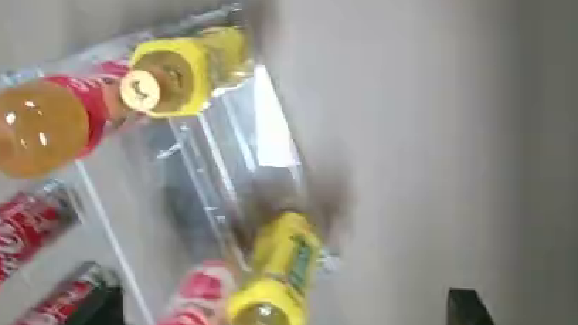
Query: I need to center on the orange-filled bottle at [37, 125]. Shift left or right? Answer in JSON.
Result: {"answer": "left"}
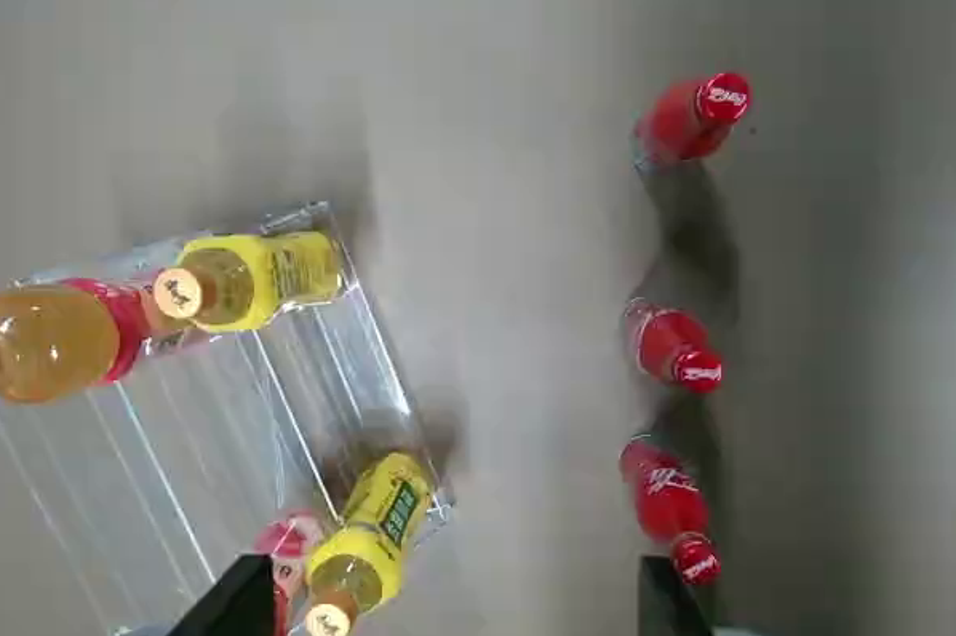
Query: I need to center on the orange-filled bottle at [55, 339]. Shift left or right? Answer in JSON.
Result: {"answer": "left"}
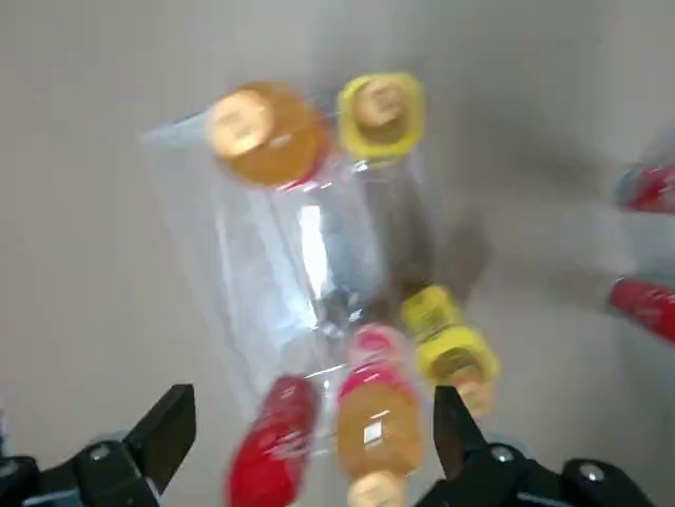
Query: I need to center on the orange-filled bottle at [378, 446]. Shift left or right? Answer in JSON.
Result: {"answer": "right"}
